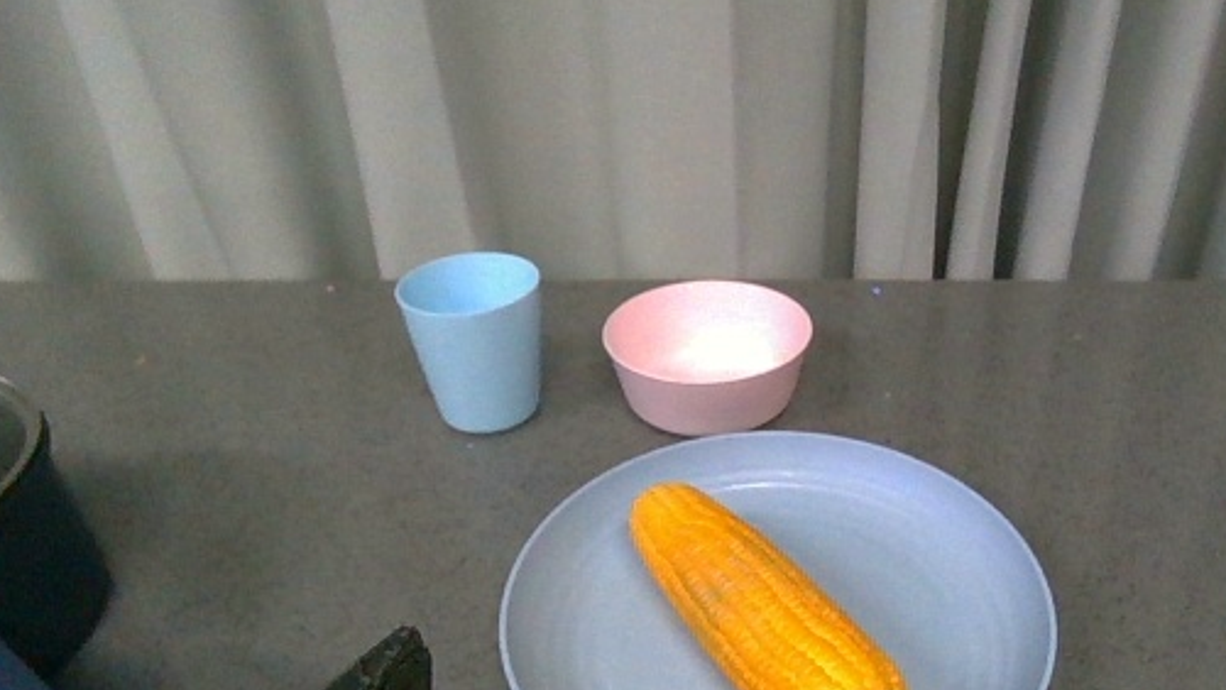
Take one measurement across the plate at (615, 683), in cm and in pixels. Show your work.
Real size ≈ 22.3 cm
Opposite edges: (500, 634), (1055, 634)
Apparent size = 1055 − 500 = 555 px
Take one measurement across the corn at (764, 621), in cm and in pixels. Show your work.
Real size ≈ 4.7 cm
Opposite edges: (718, 663), (808, 581)
Apparent size = √((808 − 718)² + (663 − 581)²) = 122 px
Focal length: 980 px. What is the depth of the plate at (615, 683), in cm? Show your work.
Distance = focal length × real size ÷ apparent size = 980 × 22.3 ÷ 555 = 39.4 cm
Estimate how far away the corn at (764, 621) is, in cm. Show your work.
Distance = focal length × real size ÷ apparent size = 980 × 4.7 ÷ 122 = 37.8 cm
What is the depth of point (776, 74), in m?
0.656
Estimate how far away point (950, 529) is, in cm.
45.7
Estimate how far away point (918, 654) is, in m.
0.408
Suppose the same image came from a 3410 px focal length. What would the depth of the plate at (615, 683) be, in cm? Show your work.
Distance = focal length × real size ÷ apparent size = 3410 × 22.3 ÷ 555 = 137.0 cm
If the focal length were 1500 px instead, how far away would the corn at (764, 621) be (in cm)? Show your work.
Distance = focal length × real size ÷ apparent size = 1500 × 4.7 ÷ 122 = 57.8 cm
